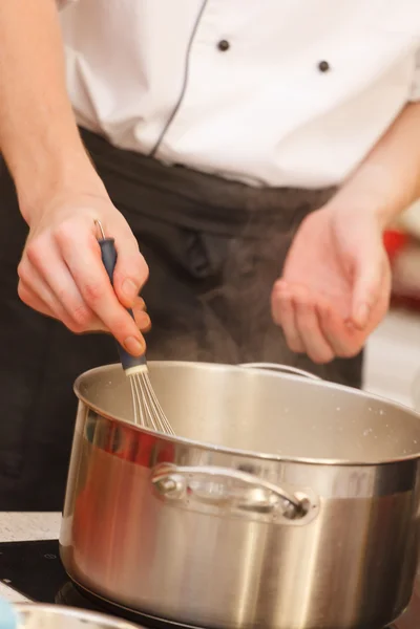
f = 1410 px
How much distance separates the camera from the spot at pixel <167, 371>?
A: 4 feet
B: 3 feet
A
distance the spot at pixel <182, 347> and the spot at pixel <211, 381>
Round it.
1 foot
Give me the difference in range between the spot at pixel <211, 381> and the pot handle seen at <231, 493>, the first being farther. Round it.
1 foot
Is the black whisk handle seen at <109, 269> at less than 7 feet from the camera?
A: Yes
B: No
A
